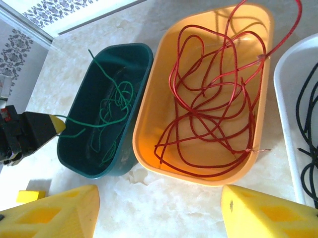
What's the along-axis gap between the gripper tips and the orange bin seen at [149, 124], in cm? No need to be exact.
20 cm.
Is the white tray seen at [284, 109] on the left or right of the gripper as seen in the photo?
Right.
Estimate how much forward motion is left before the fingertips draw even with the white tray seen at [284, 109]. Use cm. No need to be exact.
11 cm.
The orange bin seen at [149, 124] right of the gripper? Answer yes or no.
No.
